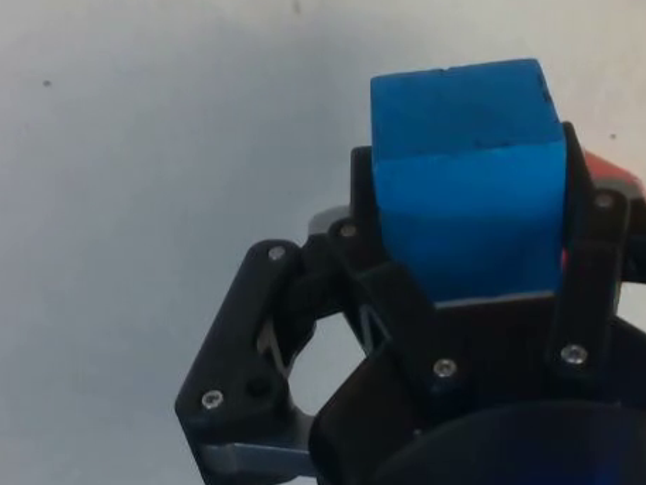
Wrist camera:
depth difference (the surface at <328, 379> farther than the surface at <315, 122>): 0.098 m
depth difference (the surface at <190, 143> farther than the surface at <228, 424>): 0.251 m
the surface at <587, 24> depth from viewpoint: 0.365 m
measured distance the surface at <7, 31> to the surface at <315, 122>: 0.132 m
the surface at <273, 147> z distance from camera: 0.401 m
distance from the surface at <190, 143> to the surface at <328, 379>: 0.166 m
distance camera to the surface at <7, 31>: 0.370 m
